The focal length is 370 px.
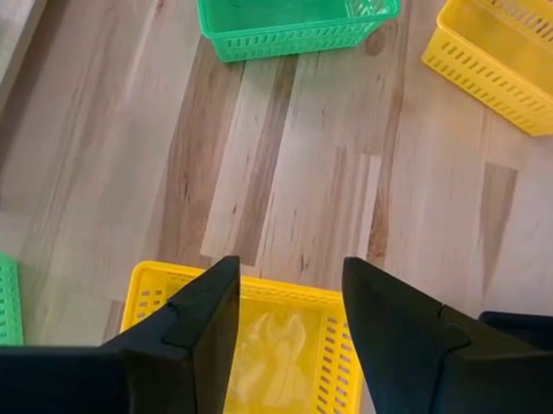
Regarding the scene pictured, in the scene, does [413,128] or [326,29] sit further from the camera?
[413,128]

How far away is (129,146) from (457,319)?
0.283 meters

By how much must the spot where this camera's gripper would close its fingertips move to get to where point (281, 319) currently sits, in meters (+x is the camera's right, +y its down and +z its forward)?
(-0.003, 0.067, 0.178)

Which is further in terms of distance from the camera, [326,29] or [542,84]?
[542,84]

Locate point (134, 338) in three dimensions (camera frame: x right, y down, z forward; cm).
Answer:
(-2.3, 2.2, 6.0)

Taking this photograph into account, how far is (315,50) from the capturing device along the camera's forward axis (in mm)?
325

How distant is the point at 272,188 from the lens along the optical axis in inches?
12.11

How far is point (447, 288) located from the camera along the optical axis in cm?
31.2

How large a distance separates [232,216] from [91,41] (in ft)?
0.626

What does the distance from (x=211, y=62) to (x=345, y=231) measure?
0.183 meters

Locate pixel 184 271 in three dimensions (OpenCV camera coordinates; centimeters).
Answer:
(-5.8, 4.1, 23.4)

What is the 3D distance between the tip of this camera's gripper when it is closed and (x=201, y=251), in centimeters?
19.4

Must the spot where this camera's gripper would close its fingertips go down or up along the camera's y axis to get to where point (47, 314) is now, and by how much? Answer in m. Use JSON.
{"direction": "down", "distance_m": 0.060}

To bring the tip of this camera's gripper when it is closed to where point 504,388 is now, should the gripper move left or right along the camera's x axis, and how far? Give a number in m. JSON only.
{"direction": "right", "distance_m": 0.023}

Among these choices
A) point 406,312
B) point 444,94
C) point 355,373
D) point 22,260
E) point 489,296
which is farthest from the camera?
point 444,94

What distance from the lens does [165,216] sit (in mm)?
293

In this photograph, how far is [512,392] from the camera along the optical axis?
0.047 meters

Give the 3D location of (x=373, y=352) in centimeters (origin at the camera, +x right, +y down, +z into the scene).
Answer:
(2.2, 3.3, 8.5)

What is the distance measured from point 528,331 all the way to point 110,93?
0.380 meters

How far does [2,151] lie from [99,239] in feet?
0.345

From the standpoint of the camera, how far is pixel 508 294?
318 mm

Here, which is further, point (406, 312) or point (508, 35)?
point (508, 35)

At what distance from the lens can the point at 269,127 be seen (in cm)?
31.6

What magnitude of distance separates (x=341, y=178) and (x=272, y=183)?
5.9 cm

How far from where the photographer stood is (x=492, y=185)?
0.333 m

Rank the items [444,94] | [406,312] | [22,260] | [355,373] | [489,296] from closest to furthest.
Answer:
[406,312] < [355,373] < [22,260] < [489,296] < [444,94]

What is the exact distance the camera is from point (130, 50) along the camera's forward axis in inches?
12.28
